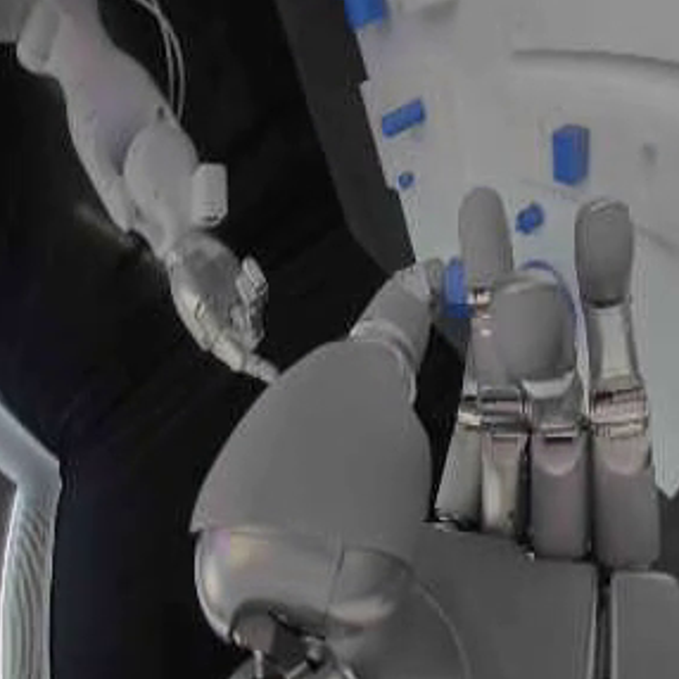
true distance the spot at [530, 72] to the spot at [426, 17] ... 10.1 centimetres
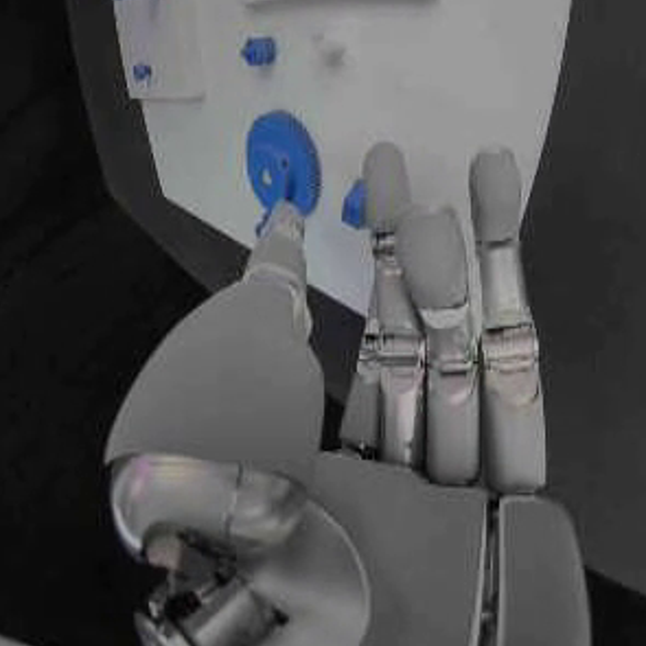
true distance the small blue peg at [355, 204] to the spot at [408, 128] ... 4.1 centimetres
